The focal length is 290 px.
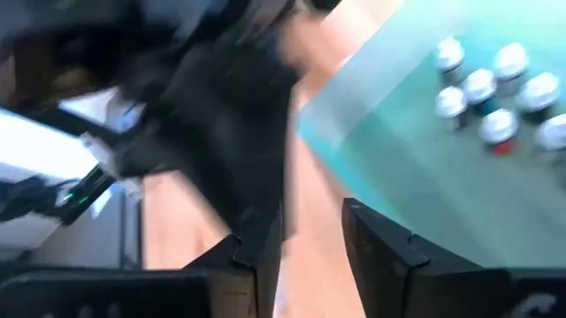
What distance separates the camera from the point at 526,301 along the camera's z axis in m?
0.036

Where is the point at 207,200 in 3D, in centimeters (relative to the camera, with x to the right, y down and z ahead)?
(-3.8, 1.9, 13.8)

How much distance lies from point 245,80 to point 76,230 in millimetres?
3162

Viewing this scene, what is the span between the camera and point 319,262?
0.906ft

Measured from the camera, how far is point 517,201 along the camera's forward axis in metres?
0.205

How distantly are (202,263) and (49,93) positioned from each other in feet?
0.361

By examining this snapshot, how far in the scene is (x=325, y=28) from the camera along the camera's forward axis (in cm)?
39.3

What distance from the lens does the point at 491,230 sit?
0.209m

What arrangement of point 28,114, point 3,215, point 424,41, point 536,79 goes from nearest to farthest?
point 536,79 < point 424,41 < point 28,114 < point 3,215

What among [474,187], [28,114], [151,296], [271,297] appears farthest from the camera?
[28,114]

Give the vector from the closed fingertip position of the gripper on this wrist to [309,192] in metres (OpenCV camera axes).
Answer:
(0.013, 0.016, 0.204)

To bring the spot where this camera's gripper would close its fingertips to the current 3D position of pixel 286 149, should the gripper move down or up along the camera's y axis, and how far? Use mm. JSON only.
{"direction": "up", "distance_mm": 23}

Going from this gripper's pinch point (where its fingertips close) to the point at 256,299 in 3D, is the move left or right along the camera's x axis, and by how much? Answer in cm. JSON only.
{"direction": "left", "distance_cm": 1.7}

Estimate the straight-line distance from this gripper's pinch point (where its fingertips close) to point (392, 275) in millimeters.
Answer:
46

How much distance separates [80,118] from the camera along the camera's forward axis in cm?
48.6

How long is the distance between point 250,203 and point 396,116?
0.721 feet

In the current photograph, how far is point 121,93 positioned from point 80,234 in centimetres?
299.4

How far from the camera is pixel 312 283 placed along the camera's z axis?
27.2 cm

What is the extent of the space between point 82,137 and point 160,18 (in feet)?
1.612

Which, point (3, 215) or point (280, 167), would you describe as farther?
point (3, 215)

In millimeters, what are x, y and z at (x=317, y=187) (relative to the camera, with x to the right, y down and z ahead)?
(32, 29, 309)

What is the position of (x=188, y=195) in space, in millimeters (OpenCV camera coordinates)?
(-150, 53, 434)

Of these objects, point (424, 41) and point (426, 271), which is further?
point (424, 41)

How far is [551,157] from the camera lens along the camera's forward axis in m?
0.199

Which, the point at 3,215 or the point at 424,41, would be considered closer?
the point at 424,41

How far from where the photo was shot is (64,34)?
10.1cm

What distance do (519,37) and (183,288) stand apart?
0.323 meters
